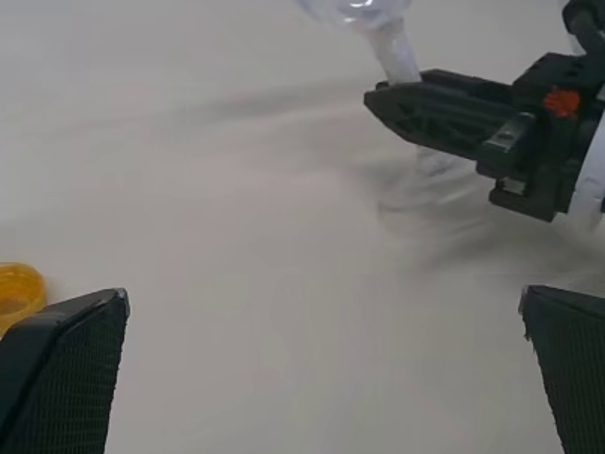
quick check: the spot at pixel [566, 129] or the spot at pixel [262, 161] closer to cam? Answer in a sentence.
In this photo, of the spot at pixel [566, 129] and the spot at pixel [262, 161], the one closer to the camera is the spot at pixel [566, 129].
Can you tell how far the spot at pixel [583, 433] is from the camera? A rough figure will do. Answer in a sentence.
Looking through the camera, the spot at pixel [583, 433] is about 3 inches away.
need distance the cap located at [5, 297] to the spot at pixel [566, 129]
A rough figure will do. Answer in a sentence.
Going straight from the cap located at [5, 297] to the spot at pixel [566, 129] covers 9 inches.
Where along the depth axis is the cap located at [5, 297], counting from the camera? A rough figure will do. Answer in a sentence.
Looking through the camera, the cap located at [5, 297] is about 10 inches away.
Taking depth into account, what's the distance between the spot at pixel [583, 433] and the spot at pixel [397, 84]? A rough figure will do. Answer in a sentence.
The real-world distance between the spot at pixel [583, 433] and the spot at pixel [397, 84] is approximately 9 inches.
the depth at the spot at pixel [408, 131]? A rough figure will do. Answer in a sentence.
In this image, the depth of the spot at pixel [408, 131] is roughly 11 inches.
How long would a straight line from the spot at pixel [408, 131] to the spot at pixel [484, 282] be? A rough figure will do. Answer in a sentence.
From the spot at pixel [408, 131] to the spot at pixel [484, 282] it is 3 inches.
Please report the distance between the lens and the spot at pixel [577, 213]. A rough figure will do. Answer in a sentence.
Relative to the camera, the spot at pixel [577, 213] sits at a depth of 10 inches.
